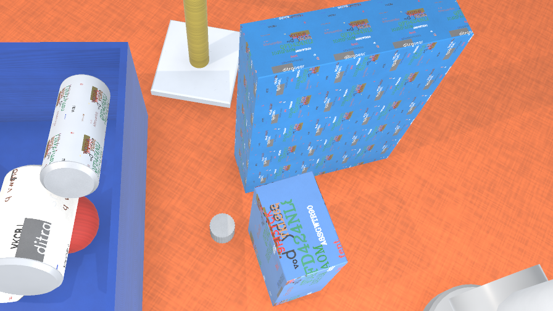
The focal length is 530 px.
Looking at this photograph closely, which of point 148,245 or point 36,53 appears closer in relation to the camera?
point 36,53

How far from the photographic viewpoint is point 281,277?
52.9cm

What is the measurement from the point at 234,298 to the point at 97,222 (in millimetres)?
186

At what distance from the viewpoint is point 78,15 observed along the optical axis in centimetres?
79.3

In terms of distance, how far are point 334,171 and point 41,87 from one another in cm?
38.5

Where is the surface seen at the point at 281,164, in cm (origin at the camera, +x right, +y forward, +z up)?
(0.6, 64.4, -1.1)

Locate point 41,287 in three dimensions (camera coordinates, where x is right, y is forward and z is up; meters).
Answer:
(-0.224, 0.509, -0.126)

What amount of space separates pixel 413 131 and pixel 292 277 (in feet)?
1.148

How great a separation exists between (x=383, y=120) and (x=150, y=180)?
30.9cm

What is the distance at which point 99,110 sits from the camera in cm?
55.2

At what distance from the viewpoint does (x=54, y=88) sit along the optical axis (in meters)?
0.643

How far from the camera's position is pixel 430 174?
73.9 cm

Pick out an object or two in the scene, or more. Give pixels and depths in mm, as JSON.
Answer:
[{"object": "can", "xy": [33, 233], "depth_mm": 488}, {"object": "cap", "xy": [222, 228], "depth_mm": 653}, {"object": "box", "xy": [294, 237], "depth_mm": 521}]

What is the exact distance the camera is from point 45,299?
62.5 cm

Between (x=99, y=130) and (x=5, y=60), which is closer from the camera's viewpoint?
(x=99, y=130)

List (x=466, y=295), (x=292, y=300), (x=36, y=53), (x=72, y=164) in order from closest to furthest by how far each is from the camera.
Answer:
(x=72, y=164)
(x=466, y=295)
(x=36, y=53)
(x=292, y=300)

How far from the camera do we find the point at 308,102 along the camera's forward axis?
51.2 centimetres

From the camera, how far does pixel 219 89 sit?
0.746 metres
